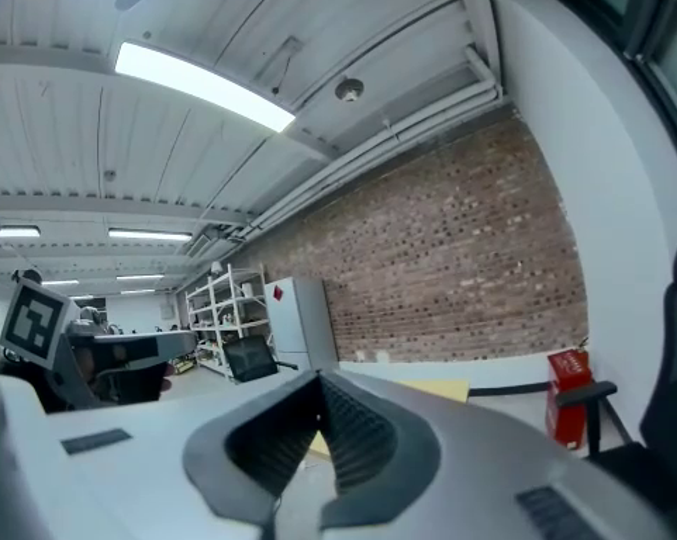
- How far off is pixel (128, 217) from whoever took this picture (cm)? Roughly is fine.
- Roughly 195 cm from the viewpoint.
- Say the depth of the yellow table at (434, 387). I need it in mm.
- It's about 858 mm away.
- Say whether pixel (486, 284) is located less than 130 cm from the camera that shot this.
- no
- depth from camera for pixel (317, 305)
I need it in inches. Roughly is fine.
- That's 97 in.
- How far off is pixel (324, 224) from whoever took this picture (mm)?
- 2655 mm, roughly.
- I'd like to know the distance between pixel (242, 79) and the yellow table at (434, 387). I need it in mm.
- It comes to 2180 mm.
